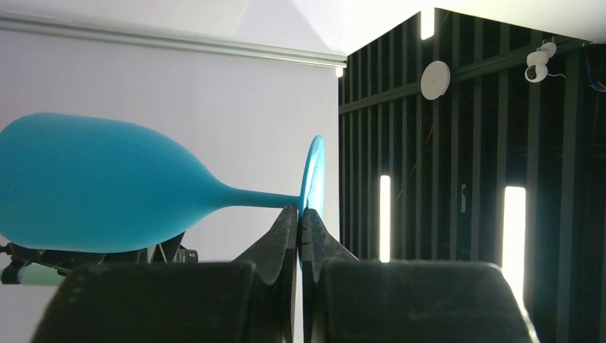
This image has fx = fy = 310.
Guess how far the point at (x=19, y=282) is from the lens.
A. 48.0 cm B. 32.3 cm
A.
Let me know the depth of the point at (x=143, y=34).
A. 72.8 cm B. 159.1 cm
A.
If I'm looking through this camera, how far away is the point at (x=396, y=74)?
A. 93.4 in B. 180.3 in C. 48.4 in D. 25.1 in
A.
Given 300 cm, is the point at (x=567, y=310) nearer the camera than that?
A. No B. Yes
B.
